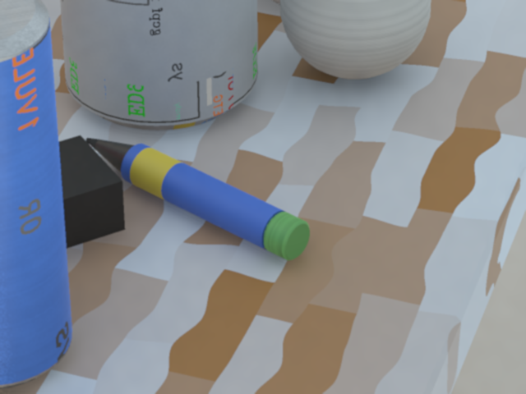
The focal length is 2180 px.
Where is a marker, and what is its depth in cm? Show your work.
Position in the image: (207, 197)
Edges: (187, 210), (205, 173)
Size in pixels = √((205 − 187)² + (210 − 173)²) = 41 px
Physical size ≈ 1.5 cm
Distance from the camera = focal length × physical size / size in pixels = 2180 × 1.5 / 41 = 79.8 cm
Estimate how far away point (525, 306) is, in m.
1.875
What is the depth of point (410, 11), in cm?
86.5
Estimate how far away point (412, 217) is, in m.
0.816
